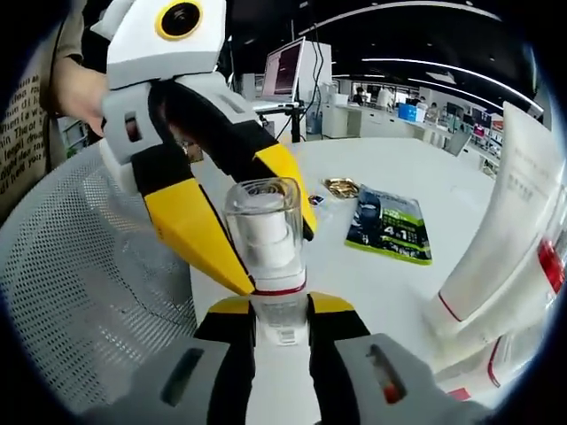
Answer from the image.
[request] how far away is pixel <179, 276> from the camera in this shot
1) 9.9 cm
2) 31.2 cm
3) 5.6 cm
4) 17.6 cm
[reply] 4
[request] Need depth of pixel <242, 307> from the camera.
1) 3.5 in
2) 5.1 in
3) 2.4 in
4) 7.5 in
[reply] 1
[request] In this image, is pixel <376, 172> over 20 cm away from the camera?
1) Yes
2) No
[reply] 1
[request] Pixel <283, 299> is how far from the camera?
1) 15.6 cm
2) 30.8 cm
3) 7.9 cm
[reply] 3
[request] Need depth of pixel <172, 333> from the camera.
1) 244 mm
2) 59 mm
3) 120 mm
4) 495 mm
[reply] 3
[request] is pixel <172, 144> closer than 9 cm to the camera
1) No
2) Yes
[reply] 2
